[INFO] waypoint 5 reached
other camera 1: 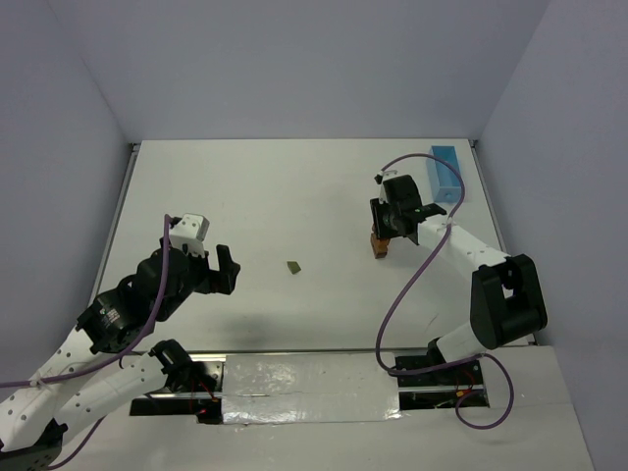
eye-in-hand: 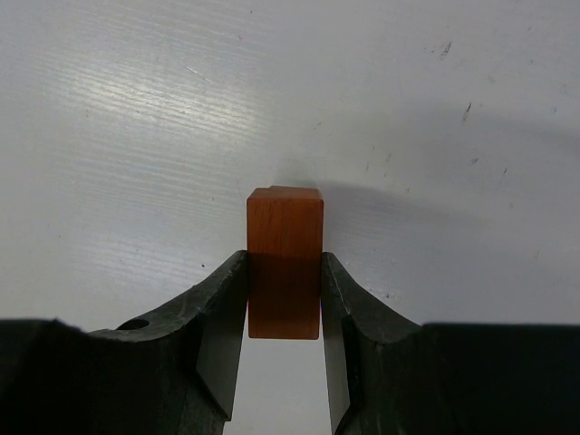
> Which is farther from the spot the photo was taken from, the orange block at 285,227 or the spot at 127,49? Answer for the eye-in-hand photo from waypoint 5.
spot at 127,49
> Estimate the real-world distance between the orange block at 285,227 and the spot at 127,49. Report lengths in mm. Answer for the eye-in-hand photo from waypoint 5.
151
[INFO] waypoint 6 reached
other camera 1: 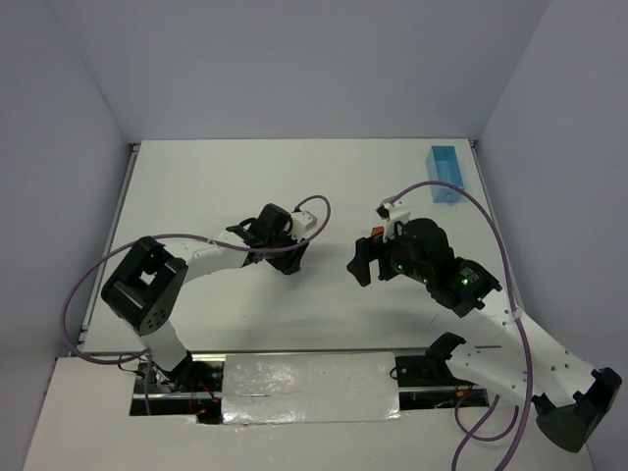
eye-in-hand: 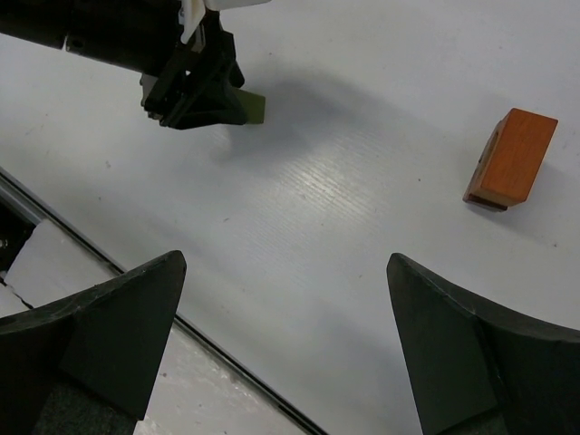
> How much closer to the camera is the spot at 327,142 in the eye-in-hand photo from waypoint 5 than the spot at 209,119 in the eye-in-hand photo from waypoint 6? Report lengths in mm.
108
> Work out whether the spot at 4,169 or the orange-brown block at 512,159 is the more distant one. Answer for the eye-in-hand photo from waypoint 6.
spot at 4,169
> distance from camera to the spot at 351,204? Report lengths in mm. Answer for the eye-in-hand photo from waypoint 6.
335
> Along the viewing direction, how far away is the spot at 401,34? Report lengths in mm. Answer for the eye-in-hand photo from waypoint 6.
339
